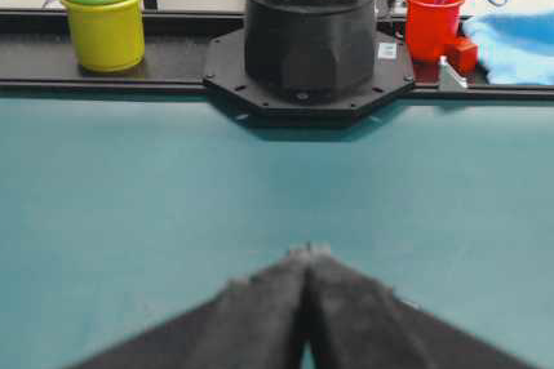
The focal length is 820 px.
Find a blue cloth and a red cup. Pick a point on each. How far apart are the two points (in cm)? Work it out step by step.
Blue cloth: pixel (549, 45), depth ≈ 90.6 cm
Red cup: pixel (433, 18), depth ≈ 84.6 cm
Offset across the image ≈ 13.9 cm
Depth offset = 90.6 - 84.6 = 6.0 cm
Distance = sqrt(offset across the image^2 + depth offset^2) = sqrt(13.9^2 + 6.0^2) = 15.1 cm
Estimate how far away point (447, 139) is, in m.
0.788
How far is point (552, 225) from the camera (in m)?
0.658
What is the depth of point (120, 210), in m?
0.667
